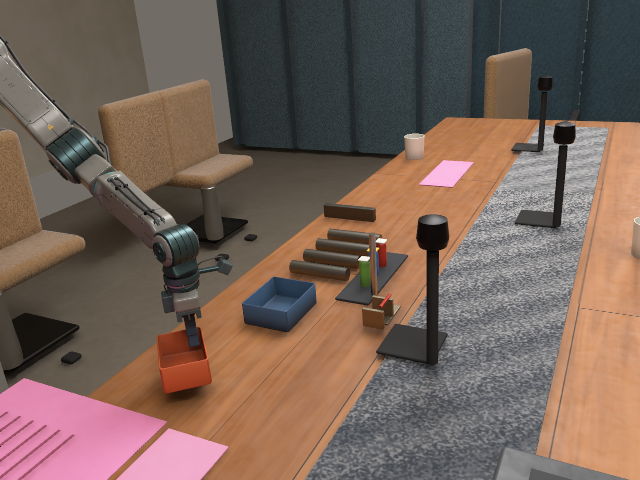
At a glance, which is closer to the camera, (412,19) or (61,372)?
(61,372)

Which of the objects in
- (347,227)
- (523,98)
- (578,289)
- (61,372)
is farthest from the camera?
(523,98)

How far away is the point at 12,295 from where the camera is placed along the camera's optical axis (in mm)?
3364

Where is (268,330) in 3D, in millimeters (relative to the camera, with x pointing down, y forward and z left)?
(207, 1395, 118)

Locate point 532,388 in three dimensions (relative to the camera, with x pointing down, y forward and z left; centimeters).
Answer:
(27.4, 112.6, -39.2)

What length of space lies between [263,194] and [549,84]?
8.776 ft

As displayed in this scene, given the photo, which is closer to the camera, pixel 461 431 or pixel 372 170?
pixel 461 431

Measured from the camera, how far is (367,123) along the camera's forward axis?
5373mm

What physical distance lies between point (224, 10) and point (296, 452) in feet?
16.98

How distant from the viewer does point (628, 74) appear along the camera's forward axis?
4.51m

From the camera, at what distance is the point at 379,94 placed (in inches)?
205.71

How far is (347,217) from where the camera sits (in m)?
2.01

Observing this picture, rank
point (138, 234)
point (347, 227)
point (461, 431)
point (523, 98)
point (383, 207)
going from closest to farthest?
point (461, 431)
point (138, 234)
point (347, 227)
point (383, 207)
point (523, 98)

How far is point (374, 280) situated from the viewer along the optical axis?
148.5cm

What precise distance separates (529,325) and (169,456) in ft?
2.59

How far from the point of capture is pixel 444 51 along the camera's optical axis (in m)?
4.85

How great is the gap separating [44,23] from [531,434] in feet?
19.29

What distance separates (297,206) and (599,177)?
2.47 metres

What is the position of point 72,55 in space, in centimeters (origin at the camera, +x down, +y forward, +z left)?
(-178.6, 591.4, 239.6)

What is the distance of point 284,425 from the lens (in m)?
1.09

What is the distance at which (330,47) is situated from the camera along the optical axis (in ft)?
17.26

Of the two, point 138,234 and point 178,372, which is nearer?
point 178,372

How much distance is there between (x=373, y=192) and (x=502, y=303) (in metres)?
0.93
